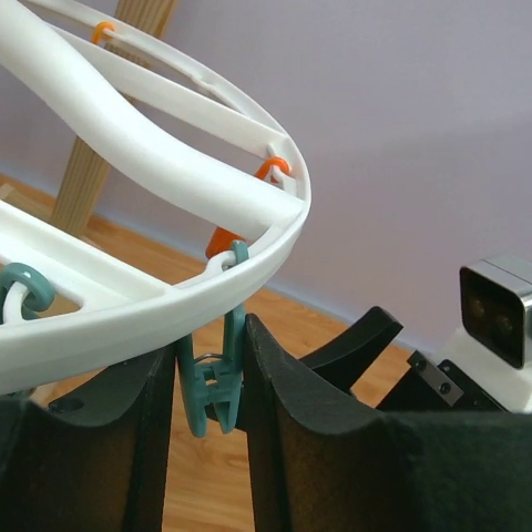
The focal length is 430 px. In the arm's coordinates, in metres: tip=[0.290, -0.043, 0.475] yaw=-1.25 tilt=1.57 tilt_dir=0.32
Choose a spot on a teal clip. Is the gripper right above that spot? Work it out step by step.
Teal clip: at (210, 382)
Spot straight below the gripper: (210, 328)
Error right in the image ≈ -0.001 m
Error up in the image ≈ -0.021 m
Image right, in the arm's axes = (cos(yaw), sin(yaw)) = (cos(-1.25), sin(-1.25)) = (0.315, -0.949)
Image up, in the arm's axes = (-sin(yaw), cos(yaw)) = (0.949, 0.315)
Move = error right × image right + error up × image up = -0.001 × (0.315, -0.949) + (-0.021) × (0.949, 0.315) = (-0.020, -0.006) m
New position = tip + move = (0.290, -0.043) + (-0.020, -0.006) = (0.270, -0.049) m
Length of the move = √((-0.020)² + (-0.006)²) = 0.021 m
Lined up (within 0.02 m)? 0.021 ≥ 0.02, so no
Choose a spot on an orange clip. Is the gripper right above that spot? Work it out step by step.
Orange clip: at (103, 24)
Spot straight below the gripper: (210, 328)
Error right in the image ≈ -0.070 m
Error up in the image ≈ 0.158 m
Image right, in the arm's axes = (cos(yaw), sin(yaw)) = (cos(-1.25), sin(-1.25)) = (0.315, -0.949)
Image up, in the arm's axes = (-sin(yaw), cos(yaw)) = (0.949, 0.315)
Move = error right × image right + error up × image up = -0.070 × (0.315, -0.949) + 0.158 × (0.949, 0.315) = (0.128, 0.116) m
New position = tip + move = (0.290, -0.043) + (0.128, 0.116) = (0.418, 0.073) m
Length of the move = √(0.128² + 0.116²) = 0.173 m
Lined up (within 0.02 m)? 0.173 ≥ 0.02, so no
